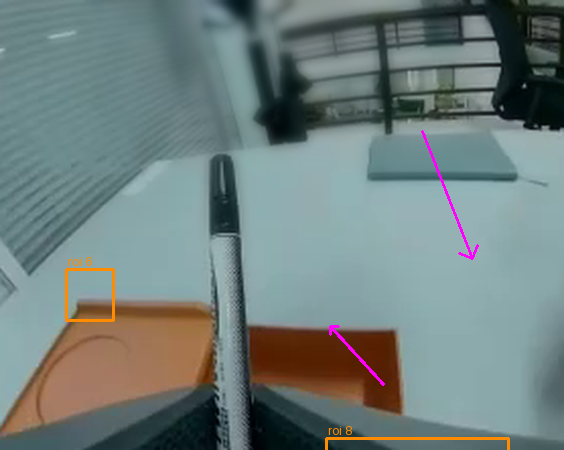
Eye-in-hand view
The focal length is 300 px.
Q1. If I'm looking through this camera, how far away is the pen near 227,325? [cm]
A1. 9.5 centimetres.

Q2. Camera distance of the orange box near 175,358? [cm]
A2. 19.0 centimetres.

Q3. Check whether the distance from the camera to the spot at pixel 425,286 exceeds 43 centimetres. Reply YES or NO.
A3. NO.

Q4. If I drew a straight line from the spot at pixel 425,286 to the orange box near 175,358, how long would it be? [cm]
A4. 23.9 centimetres.

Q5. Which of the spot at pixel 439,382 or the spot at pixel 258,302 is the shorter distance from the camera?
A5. The spot at pixel 439,382.

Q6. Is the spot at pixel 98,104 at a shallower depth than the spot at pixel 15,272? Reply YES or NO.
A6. NO.

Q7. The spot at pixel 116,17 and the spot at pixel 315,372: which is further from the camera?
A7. The spot at pixel 116,17.

